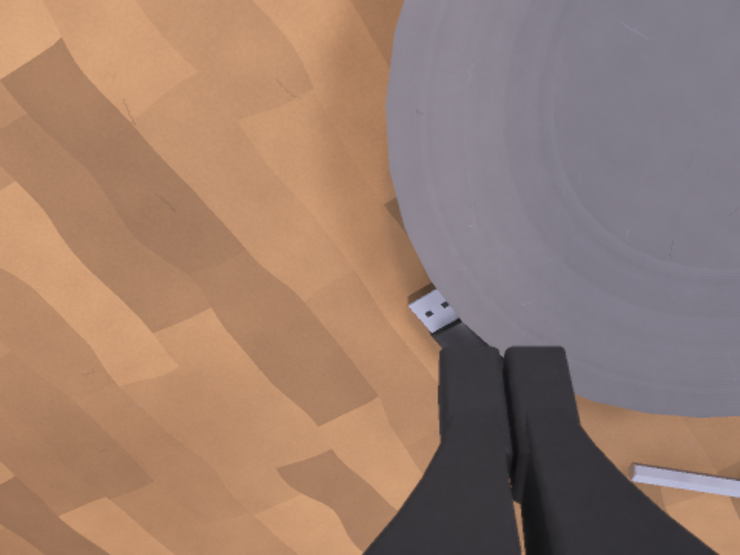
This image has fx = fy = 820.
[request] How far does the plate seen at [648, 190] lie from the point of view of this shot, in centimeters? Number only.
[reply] 20
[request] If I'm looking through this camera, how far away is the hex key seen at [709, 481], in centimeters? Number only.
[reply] 27
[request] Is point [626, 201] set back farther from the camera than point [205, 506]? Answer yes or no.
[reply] no
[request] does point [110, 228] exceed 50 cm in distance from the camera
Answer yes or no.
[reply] no
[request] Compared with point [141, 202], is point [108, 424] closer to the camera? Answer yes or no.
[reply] no
